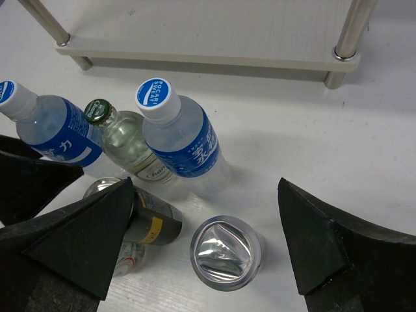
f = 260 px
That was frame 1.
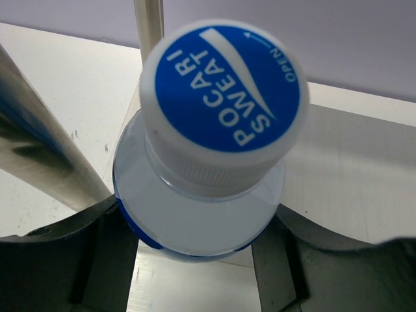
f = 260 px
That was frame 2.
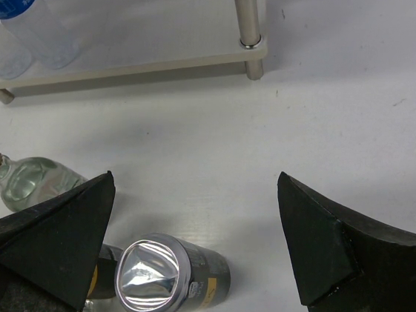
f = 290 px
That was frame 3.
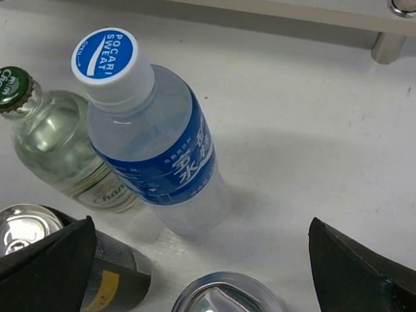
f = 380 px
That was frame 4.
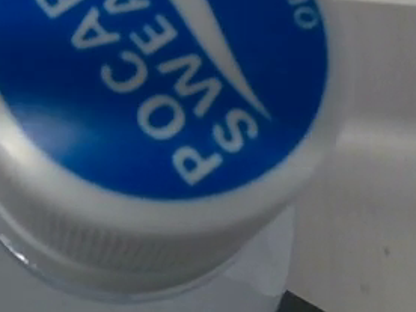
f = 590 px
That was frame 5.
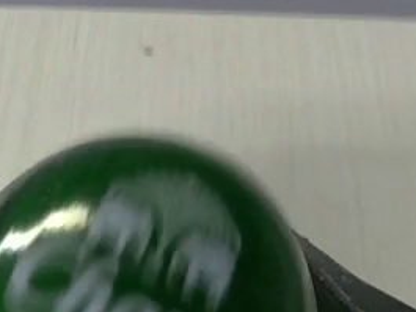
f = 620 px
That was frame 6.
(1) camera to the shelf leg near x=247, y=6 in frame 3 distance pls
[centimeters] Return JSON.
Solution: {"estimate_cm": 31.7}
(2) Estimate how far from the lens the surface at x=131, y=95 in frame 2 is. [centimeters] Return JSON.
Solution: {"estimate_cm": 35.9}
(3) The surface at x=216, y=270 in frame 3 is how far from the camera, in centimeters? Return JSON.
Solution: {"estimate_cm": 25.7}
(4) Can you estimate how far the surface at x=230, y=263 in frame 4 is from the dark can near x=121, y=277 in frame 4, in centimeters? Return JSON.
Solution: {"estimate_cm": 10.2}
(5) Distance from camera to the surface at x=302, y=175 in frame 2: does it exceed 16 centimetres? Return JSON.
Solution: {"estimate": true}
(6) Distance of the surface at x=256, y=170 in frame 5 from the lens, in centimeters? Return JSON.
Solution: {"estimate_cm": 5.7}
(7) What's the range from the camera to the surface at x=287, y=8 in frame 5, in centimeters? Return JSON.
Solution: {"estimate_cm": 6.4}
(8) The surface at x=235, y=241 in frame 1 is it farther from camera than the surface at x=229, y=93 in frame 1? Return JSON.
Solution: {"estimate": false}
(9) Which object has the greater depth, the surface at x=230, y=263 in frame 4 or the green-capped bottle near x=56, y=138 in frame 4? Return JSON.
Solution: {"estimate": "surface at x=230, y=263 in frame 4"}
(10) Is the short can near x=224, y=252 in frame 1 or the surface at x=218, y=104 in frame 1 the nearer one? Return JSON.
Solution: {"estimate": "short can near x=224, y=252 in frame 1"}
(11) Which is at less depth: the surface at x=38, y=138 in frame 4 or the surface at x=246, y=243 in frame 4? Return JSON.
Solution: {"estimate": "surface at x=38, y=138 in frame 4"}
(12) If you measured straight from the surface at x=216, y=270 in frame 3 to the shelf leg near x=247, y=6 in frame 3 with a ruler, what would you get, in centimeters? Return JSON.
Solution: {"estimate_cm": 27.4}
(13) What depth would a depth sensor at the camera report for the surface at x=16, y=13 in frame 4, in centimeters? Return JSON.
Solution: {"estimate_cm": 47.4}
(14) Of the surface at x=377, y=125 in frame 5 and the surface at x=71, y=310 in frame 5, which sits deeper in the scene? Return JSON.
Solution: {"estimate": "surface at x=377, y=125 in frame 5"}
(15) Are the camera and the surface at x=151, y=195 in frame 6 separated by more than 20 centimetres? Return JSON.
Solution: {"estimate": false}
